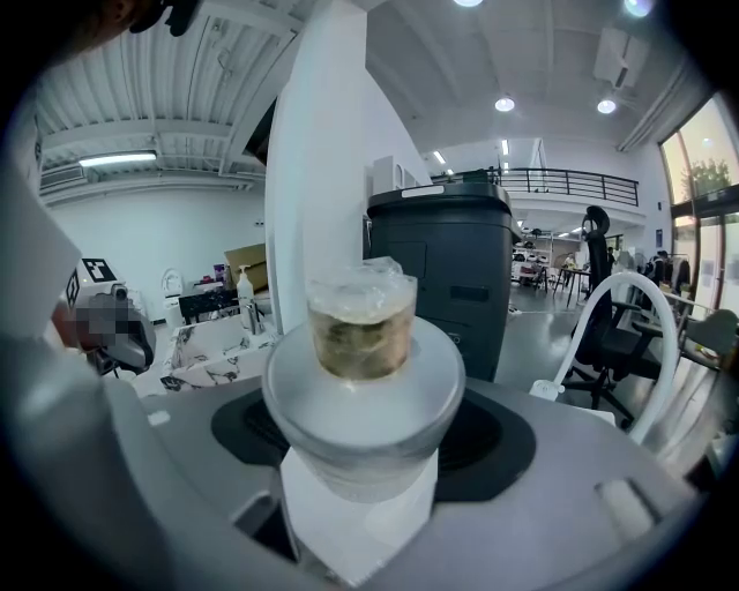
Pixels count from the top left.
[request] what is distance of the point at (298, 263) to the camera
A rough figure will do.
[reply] It's about 48 cm away.
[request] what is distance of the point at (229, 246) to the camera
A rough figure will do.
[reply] It's about 299 cm away.
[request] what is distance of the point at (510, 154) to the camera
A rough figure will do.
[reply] It's about 328 cm away.
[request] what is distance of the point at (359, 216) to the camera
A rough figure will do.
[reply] It's about 59 cm away.
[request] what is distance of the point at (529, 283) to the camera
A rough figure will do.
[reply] It's about 389 cm away.
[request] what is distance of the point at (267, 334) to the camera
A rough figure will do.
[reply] It's about 69 cm away.
